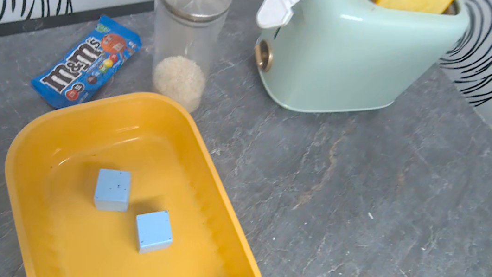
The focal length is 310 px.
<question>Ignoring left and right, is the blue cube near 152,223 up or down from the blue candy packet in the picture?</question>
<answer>down</answer>
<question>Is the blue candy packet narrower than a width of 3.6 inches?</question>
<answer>yes</answer>
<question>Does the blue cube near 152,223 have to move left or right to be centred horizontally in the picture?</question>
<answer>right</answer>
